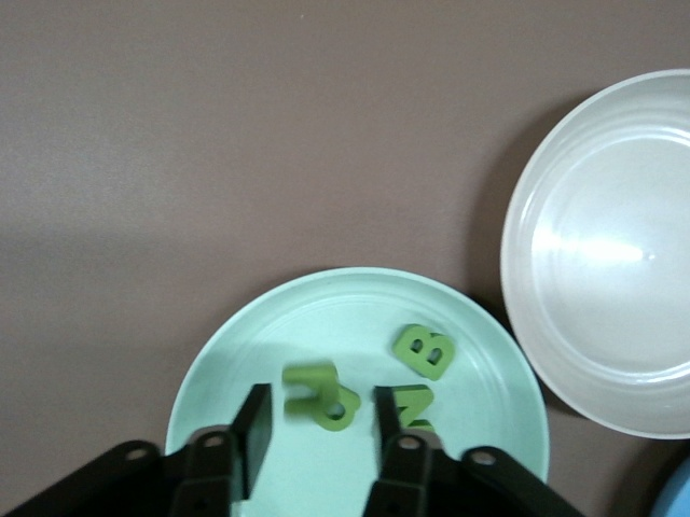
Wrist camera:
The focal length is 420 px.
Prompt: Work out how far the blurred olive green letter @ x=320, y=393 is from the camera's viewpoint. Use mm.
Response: 228 mm from the camera.

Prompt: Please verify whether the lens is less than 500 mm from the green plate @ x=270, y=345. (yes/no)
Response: Yes.

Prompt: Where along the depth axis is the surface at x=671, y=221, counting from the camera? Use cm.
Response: The surface at x=671, y=221 sits about 24.1 cm away.

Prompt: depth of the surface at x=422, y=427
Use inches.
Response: The surface at x=422, y=427 sits about 9.0 in away.

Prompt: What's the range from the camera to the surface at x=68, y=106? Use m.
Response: Around 0.223 m.

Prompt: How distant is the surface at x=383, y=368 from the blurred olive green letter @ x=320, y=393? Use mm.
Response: roughly 37 mm

